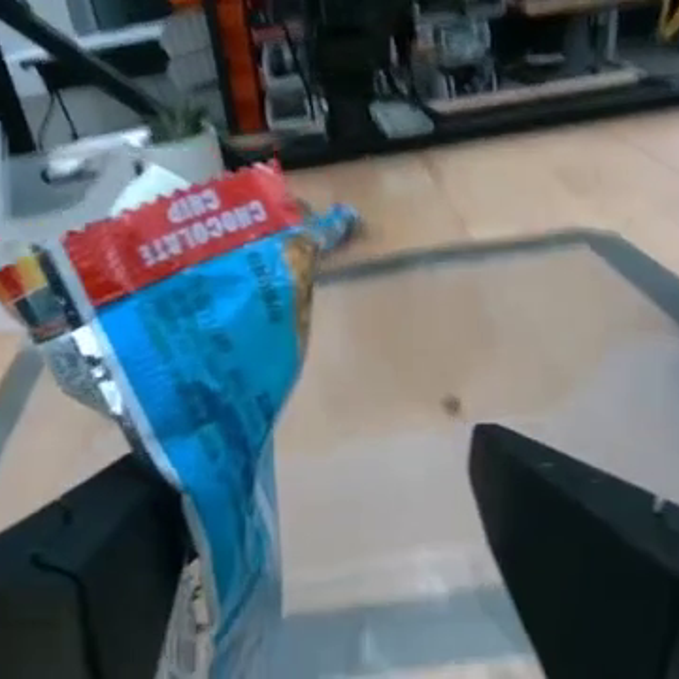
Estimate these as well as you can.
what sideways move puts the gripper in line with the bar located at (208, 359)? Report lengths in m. left 0.020
